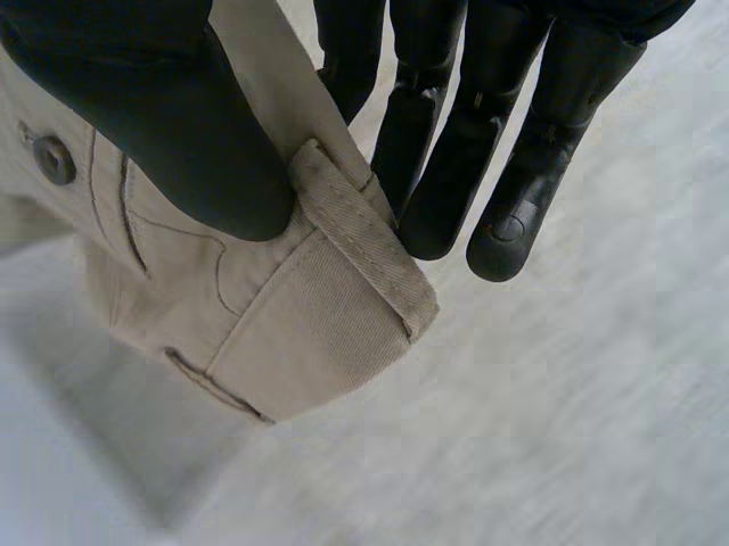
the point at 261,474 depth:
21.2 in
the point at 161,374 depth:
22.1 in
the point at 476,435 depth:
21.4 in
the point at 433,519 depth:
20.8 in
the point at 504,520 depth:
20.9 in
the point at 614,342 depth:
23.1 in
